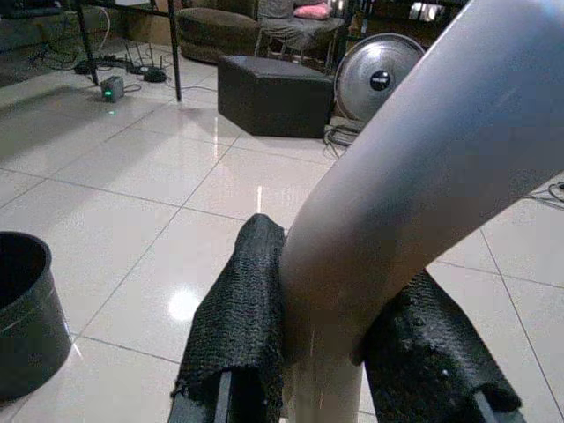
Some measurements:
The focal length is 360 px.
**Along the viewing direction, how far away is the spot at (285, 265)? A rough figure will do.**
I'd estimate 70 millimetres.

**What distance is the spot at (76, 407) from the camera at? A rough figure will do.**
Depth: 672 millimetres.

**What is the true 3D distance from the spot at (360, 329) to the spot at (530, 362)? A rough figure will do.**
Approximately 1009 millimetres.

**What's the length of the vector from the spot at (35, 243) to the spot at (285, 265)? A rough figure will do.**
Close to 778 millimetres.

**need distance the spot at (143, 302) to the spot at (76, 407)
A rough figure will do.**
That's roughly 252 millimetres.

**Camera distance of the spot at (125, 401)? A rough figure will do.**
687 millimetres or so.

